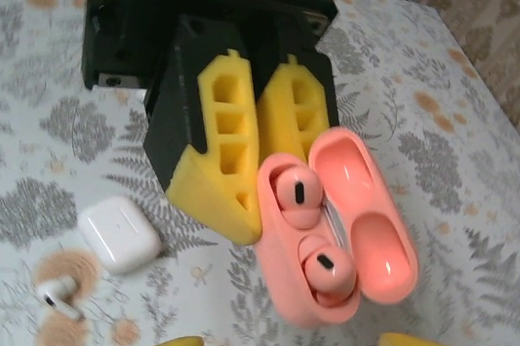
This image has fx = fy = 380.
Is the width of the white charging case above 1 inch? Answer yes or no.
Yes
Taking depth into account, what's the distance between the white charging case located at (114, 227) and the white earbud located at (54, 291)? Tell me briefly.
Approximately 2.2 inches.
